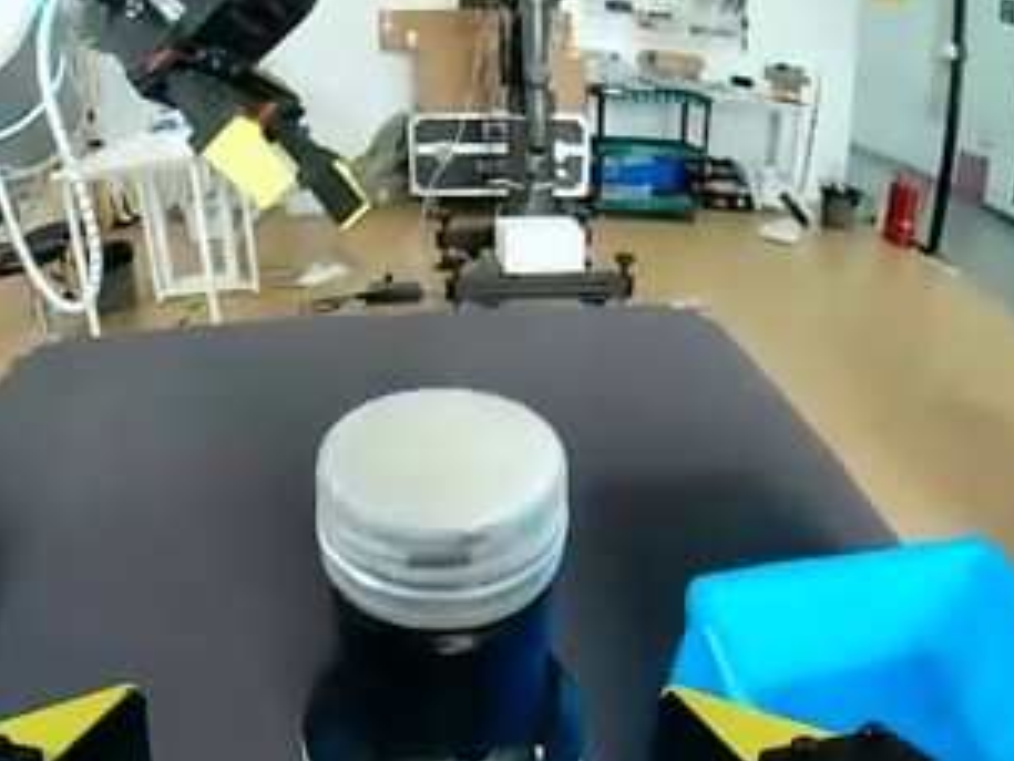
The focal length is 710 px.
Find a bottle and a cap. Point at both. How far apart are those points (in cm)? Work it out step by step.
Bottle: pixel (447, 716), depth ≈ 11.7 cm
Cap: pixel (440, 476), depth ≈ 10.4 cm
Difference across the image ≈ 4.2 cm
Depth difference = 11.7 − 10.4 = 1.3 cm
Straight-line distance = √(difference across the image² + depth difference²) = √(4.2² + 1.3²) = 4.4 cm
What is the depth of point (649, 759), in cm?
26.7
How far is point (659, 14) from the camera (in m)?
3.632
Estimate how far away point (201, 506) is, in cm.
41.7
